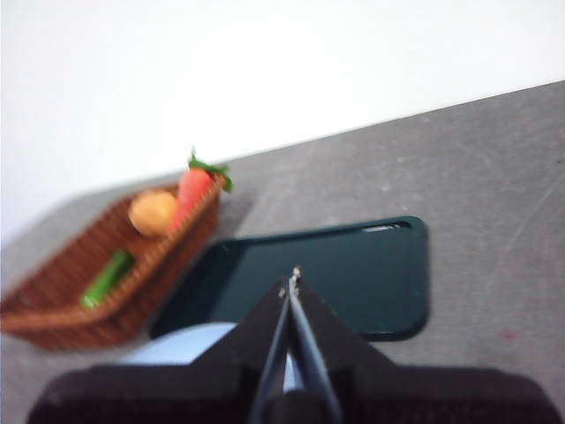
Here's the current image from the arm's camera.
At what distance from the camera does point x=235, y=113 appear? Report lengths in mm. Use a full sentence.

From the lens, point x=235, y=113 is about 804 millimeters away.

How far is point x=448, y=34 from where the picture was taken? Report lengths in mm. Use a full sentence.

The distance from the camera to point x=448, y=34 is 641 millimeters.

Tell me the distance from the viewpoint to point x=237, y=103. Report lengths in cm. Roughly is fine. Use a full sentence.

Measured from the camera, point x=237, y=103 is 79 centimeters away.

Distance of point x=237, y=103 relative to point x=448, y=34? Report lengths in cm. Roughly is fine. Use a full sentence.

The segment joining point x=448, y=34 and point x=237, y=103 has a length of 39 centimeters.

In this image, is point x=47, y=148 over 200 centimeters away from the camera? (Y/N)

N

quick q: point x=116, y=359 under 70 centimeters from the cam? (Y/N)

Y

